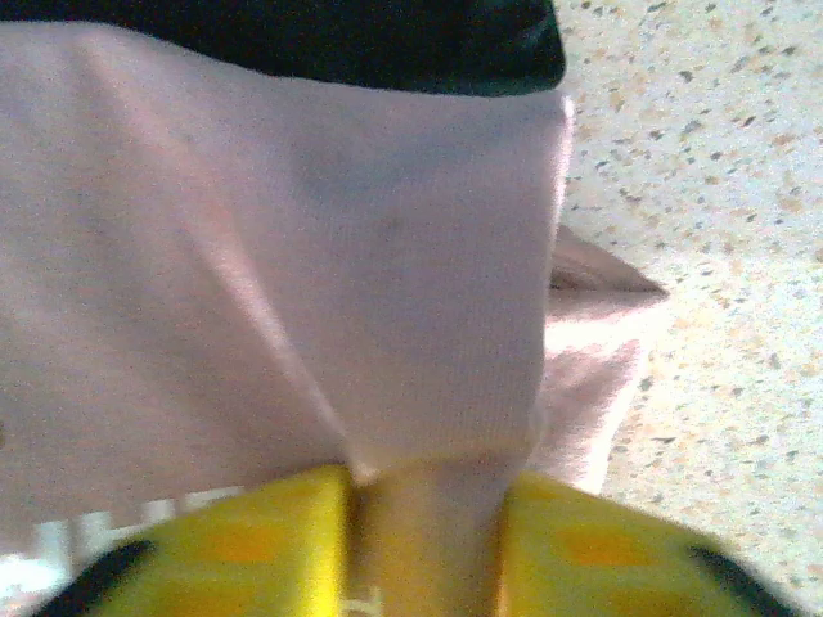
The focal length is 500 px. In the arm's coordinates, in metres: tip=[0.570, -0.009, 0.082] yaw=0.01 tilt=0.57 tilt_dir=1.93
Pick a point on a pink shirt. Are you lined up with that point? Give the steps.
Pink shirt: pixel (323, 257)
Spot straight below the gripper: (423, 484)
Gap right in the image ≈ -0.022 m
Gap up in the image ≈ 0.045 m
Image right, in the arm's axes = (cos(yaw), sin(yaw)) = (cos(0.01), sin(0.01)) = (1.000, 0.010)
Image up, in the arm's axes = (-sin(yaw), cos(yaw)) = (-0.010, 1.000)
Move = gap right × image right + gap up × image up = -0.022 × (1.000, 0.010) + 0.045 × (-0.010, 1.000) = (-0.022, 0.045) m
Target = tip + move = (0.570, -0.009) + (-0.022, 0.045) = (0.548, 0.036) m
Distance to move = √((-0.022)² + 0.045²) = 0.050 m
Lined up (within 0.02 m)? 0.050 ≥ 0.02, so no
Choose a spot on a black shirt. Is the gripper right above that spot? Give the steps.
Black shirt: pixel (387, 39)
Spot straight below the gripper: (423, 484)
Gap right in the image ≈ -0.018 m
Gap up in the image ≈ 0.114 m
Image right, in the arm's axes = (cos(yaw), sin(yaw)) = (cos(0.01), sin(0.01)) = (1.000, 0.010)
Image up, in the arm's axes = (-sin(yaw), cos(yaw)) = (-0.010, 1.000)
Move = gap right × image right + gap up × image up = -0.018 × (1.000, 0.010) + 0.114 × (-0.010, 1.000) = (-0.019, 0.114) m
Target = tip + move = (0.570, -0.009) + (-0.019, 0.114) = (0.551, 0.105) m
Distance to move = √((-0.019)² + 0.114²) = 0.116 m
Lined up (within 0.02 m)? 0.116 ≥ 0.02, so no
